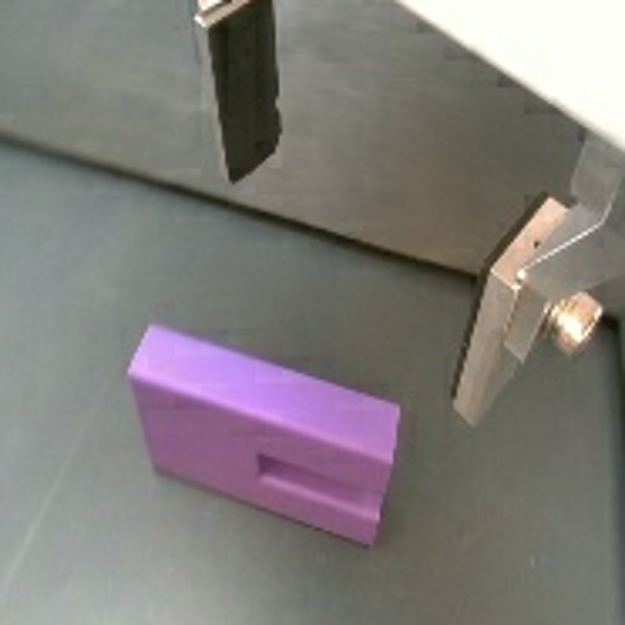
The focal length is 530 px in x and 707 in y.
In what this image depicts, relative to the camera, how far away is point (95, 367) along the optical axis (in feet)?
0.854

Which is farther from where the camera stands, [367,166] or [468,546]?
[367,166]

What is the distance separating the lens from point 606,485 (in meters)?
0.239

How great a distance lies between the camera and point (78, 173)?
33.9cm

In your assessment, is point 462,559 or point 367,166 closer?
point 462,559

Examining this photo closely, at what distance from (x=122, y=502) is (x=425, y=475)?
5.29 inches

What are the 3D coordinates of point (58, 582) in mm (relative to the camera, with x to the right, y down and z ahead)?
(-100, 80, 204)

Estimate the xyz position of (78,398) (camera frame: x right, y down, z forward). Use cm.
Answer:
(-11.1, 3.1, 25.0)

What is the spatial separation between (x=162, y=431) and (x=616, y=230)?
0.174 metres

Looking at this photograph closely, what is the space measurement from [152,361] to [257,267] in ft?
0.376

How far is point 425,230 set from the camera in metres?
0.301

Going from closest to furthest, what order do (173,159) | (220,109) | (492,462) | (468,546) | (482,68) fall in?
(220,109), (468,546), (492,462), (482,68), (173,159)

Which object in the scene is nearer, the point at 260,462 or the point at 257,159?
the point at 257,159

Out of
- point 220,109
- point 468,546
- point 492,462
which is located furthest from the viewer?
point 492,462

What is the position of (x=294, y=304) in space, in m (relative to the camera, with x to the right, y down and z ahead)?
(-0.010, -0.003, 0.290)

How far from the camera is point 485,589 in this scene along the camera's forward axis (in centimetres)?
21.0

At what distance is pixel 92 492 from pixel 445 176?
0.217 meters

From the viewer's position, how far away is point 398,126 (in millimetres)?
299

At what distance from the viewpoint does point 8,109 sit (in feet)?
1.133

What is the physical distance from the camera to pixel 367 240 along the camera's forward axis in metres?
0.308

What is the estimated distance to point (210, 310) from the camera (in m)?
0.284

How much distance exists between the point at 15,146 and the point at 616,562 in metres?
0.388
